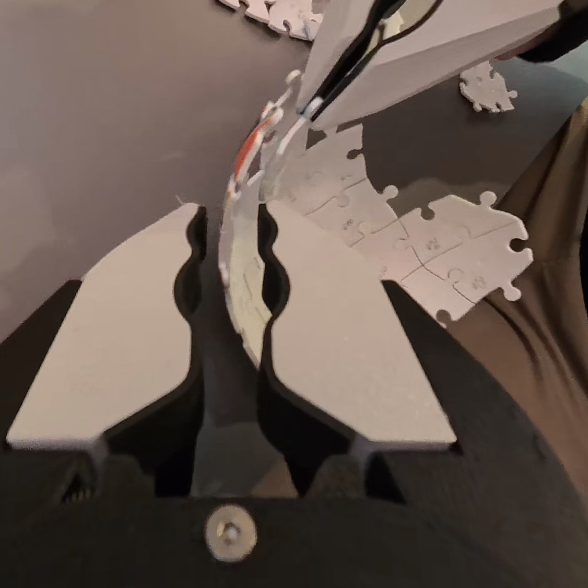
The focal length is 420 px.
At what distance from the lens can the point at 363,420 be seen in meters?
0.071

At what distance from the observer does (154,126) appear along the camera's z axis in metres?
0.151

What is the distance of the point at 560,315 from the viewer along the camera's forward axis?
1.199 ft

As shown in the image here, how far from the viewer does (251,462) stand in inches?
6.79

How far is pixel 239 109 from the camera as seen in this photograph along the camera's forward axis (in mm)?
174

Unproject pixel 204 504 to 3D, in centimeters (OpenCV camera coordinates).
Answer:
(-1.2, 2.5, 5.4)

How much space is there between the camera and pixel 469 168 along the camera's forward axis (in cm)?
26.9

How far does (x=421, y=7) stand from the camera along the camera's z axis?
258mm

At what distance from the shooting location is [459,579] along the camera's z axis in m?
0.053

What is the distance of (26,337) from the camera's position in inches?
2.91
